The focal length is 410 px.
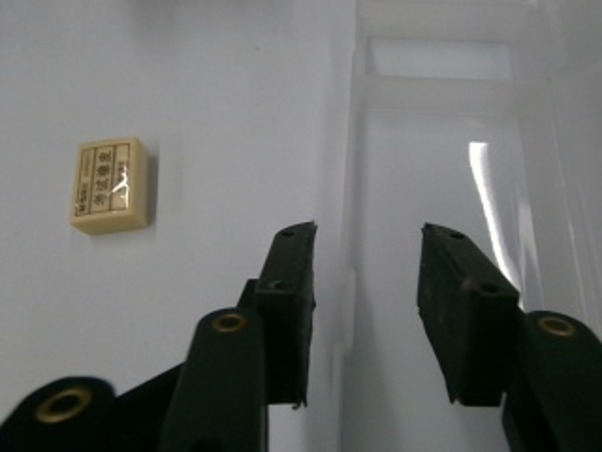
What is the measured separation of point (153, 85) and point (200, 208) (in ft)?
0.215

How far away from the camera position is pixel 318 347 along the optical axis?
133 millimetres

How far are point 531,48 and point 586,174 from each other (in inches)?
2.55

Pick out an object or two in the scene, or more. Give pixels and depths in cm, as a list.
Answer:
- small beige eraser (110, 185): 14.9 cm

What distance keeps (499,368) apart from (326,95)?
13.2cm

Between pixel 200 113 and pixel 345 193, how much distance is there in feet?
0.234

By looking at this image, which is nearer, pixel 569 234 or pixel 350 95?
pixel 569 234

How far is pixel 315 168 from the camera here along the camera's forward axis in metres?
0.159

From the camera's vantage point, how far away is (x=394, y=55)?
0.585ft

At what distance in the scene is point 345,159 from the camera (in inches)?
6.30

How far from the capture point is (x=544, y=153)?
153 millimetres

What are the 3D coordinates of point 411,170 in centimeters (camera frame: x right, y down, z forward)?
(4.3, -2.1, 15.5)

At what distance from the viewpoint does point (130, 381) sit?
0.443 ft

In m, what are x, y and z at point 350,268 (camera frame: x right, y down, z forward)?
(0.018, 0.015, 0.143)

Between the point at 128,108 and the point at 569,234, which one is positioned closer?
the point at 569,234

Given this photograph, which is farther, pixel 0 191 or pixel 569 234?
pixel 0 191

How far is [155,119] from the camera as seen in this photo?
0.574ft

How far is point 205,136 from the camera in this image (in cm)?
16.9
